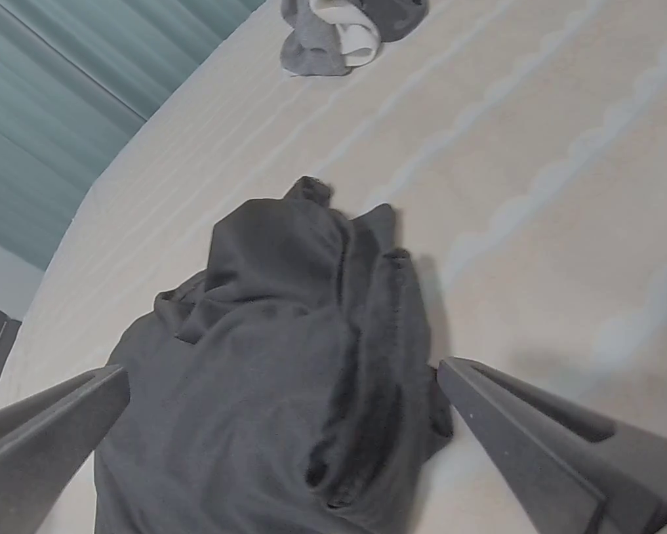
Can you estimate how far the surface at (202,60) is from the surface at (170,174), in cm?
117.3 cm.
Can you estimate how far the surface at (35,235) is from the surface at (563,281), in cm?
269.4 cm.
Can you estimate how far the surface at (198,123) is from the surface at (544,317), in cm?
67.7 cm.
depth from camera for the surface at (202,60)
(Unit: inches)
52.5 in.
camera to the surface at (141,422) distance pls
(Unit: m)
0.235 m.
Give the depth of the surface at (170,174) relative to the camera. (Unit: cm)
54.2 cm.
